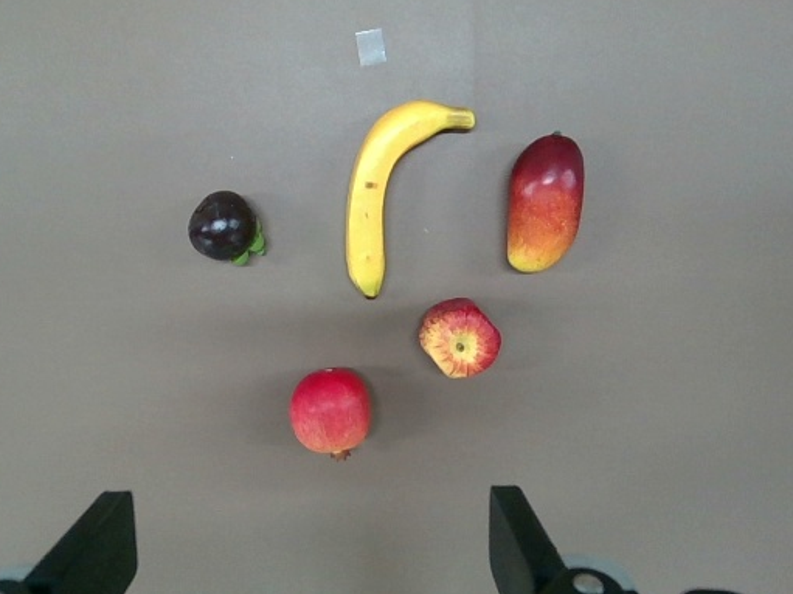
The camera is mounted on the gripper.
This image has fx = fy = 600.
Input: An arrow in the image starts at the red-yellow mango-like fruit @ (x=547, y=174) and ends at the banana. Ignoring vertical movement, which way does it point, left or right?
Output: Left
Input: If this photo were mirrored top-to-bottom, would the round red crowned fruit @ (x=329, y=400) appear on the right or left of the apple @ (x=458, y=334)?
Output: Left
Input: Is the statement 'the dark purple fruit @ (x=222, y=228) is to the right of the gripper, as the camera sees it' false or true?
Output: False
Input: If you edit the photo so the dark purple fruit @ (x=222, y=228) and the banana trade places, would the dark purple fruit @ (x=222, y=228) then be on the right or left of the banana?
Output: Right
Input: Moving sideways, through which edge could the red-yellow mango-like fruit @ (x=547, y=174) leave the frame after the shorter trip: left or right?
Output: Right
